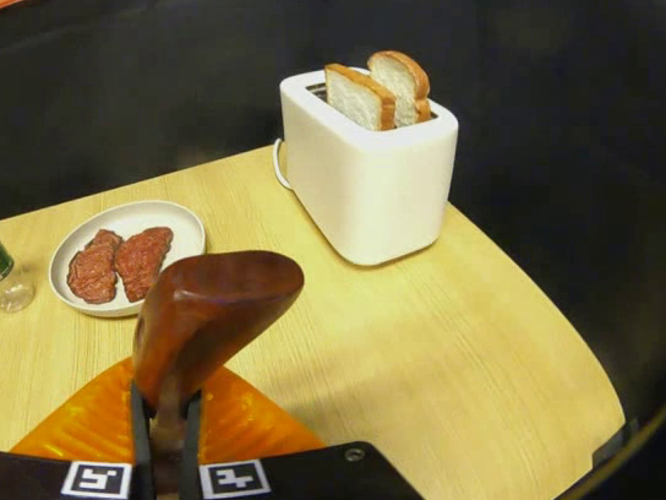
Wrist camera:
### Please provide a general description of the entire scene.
A gripper with orange fingers holds a dark reddish-brown object with a glossy, rounded end. Beyond it are a white toaster containing two slices of bread and a white plate bearing two pieces of what appears to be meat. A clear object with a green part is partly visible at the left edge.

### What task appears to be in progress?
Preparing a meal

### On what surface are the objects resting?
A light wood-grain table

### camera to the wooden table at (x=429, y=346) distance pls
34.6 centimeters

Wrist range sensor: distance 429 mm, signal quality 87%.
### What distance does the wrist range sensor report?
429 mm

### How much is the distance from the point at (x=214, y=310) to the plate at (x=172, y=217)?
44.1 centimeters

